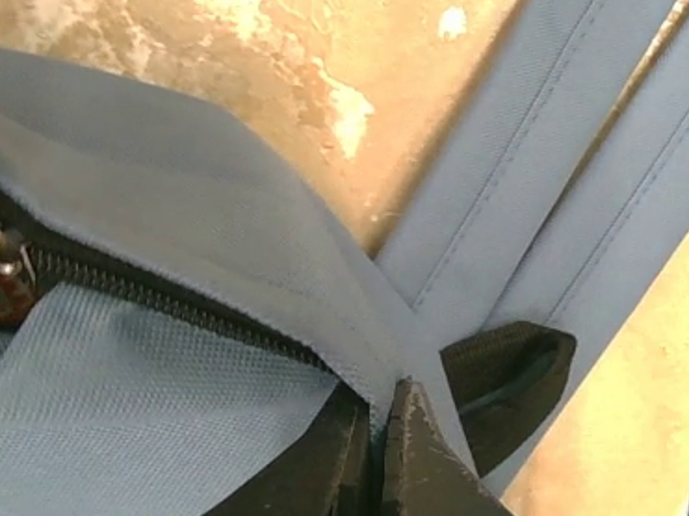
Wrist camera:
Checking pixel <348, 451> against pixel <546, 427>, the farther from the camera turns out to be pixel <546, 427>.
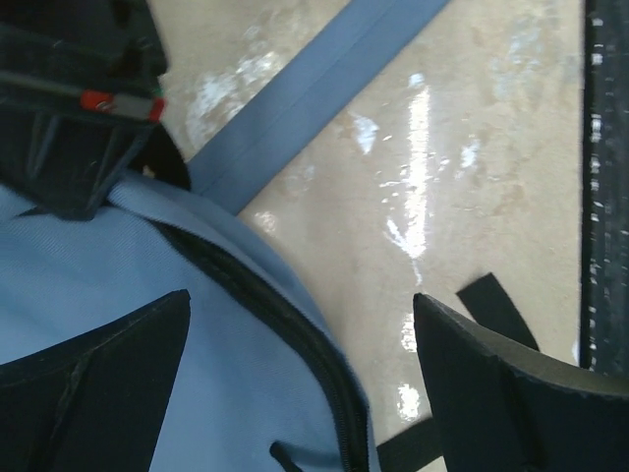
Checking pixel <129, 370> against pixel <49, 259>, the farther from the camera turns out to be pixel <49, 259>.
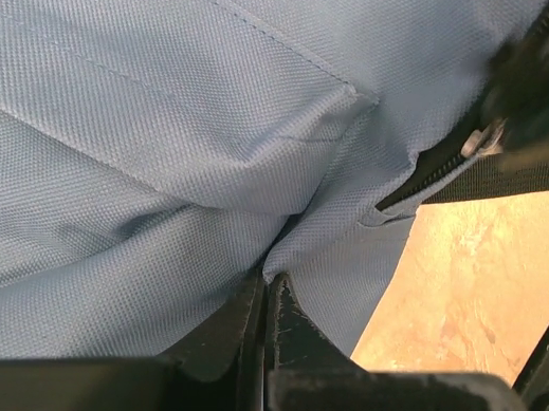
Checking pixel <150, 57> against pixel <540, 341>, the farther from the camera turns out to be pixel <540, 341>.
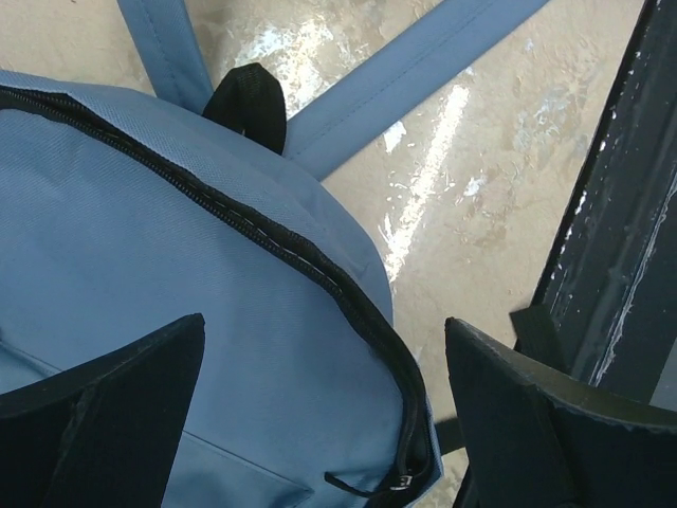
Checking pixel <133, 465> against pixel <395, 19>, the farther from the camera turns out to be pixel <395, 19>.
